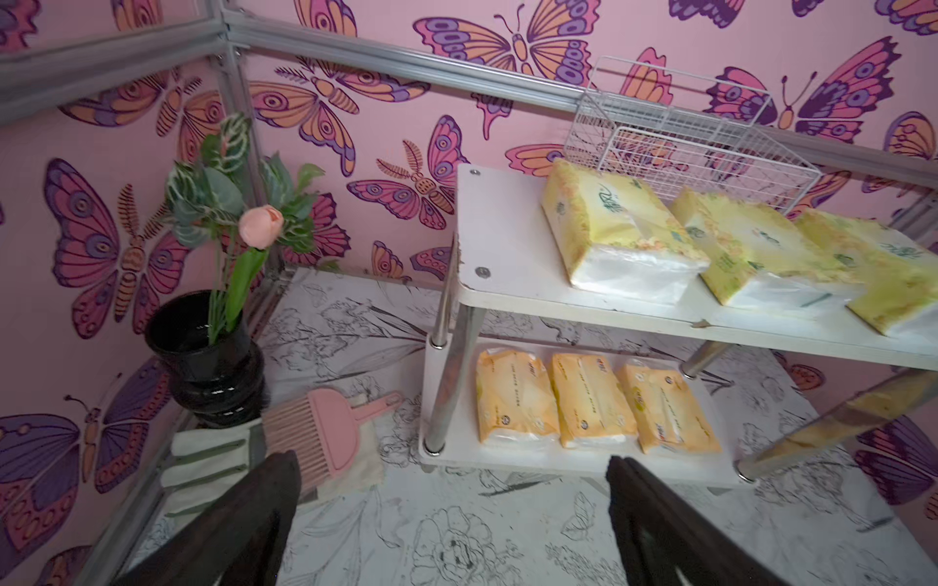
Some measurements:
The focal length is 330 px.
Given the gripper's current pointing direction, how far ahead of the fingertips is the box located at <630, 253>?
15.1 cm
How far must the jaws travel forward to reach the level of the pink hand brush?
27.3 cm
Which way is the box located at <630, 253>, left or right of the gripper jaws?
right
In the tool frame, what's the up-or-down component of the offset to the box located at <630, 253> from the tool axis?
0.5 cm up
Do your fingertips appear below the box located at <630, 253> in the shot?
yes
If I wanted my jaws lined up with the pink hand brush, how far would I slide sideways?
19.8 cm left
